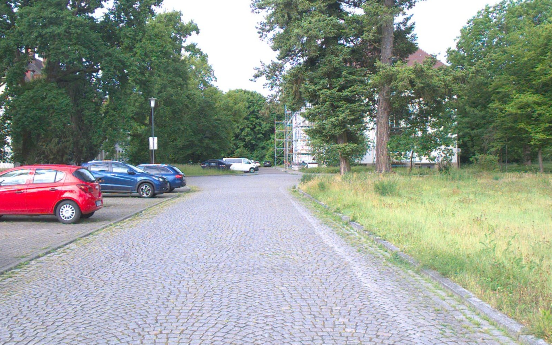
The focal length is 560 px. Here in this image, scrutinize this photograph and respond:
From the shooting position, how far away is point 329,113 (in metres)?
36.7

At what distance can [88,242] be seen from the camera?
11.2 meters

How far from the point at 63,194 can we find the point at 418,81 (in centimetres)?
2126

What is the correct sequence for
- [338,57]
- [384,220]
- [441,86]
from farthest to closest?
[338,57], [441,86], [384,220]

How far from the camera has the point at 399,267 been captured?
8.23 meters

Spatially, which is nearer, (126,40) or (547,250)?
(547,250)

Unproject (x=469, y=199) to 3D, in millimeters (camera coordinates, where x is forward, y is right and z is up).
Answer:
(16834, 5751, -766)

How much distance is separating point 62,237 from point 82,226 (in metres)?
2.10

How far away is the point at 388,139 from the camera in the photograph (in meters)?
36.7

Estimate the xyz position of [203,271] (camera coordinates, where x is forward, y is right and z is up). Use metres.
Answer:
(7.65, -0.99, -1.28)

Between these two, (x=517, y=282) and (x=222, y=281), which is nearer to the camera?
(x=517, y=282)

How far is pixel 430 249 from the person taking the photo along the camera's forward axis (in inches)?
332

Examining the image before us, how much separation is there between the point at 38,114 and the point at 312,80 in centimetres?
2004

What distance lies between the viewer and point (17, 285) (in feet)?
23.9

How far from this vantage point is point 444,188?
2177cm

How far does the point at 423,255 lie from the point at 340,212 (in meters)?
8.18

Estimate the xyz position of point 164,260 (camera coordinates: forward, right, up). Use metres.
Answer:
(8.61, -1.72, -1.28)

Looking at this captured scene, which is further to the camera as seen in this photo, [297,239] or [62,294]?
[297,239]

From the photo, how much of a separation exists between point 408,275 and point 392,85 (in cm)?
2564

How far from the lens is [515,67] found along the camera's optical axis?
42.8m

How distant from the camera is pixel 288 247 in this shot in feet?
32.2

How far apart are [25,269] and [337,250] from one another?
16.2 ft

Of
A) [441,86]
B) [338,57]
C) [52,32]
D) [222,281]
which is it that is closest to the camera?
[222,281]
